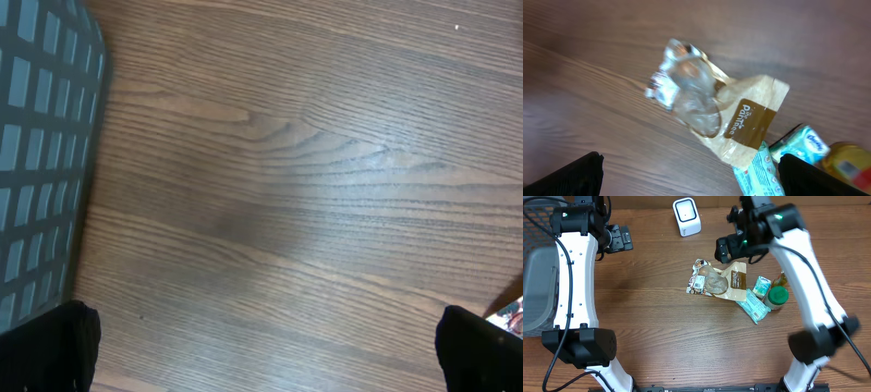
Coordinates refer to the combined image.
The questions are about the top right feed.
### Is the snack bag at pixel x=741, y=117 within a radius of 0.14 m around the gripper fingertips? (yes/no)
No.

